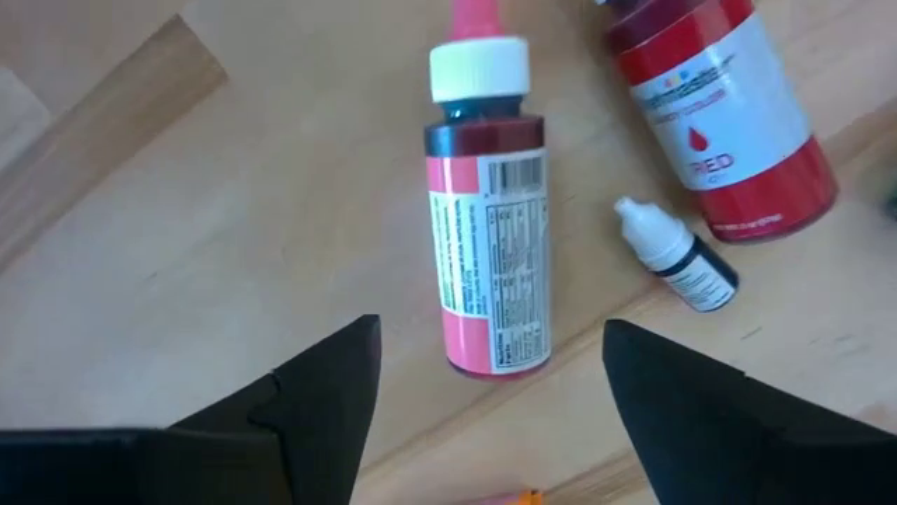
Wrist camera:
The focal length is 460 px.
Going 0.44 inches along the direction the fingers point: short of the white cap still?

yep

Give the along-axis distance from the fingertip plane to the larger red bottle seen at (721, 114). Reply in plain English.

Around 1.0 inches to go.

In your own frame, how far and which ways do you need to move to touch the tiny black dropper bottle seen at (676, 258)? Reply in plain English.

Roughly 2.4 inches right, 0.2 inches up and 1.5 inches forward.

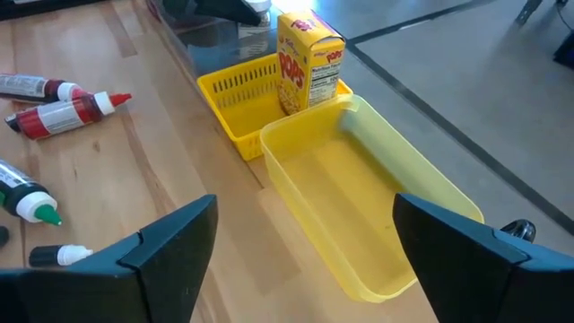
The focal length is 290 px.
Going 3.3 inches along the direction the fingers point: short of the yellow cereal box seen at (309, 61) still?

yep

